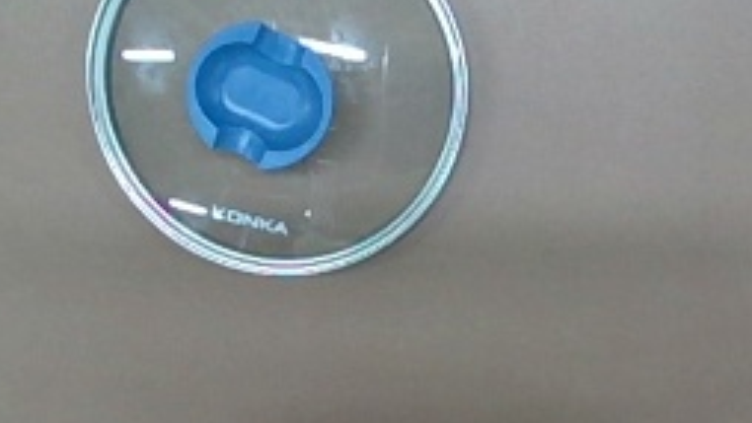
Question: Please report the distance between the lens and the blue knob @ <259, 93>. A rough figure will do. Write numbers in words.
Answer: Forty-eight centimetres.

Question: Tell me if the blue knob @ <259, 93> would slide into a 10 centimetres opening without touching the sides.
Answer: Yes.

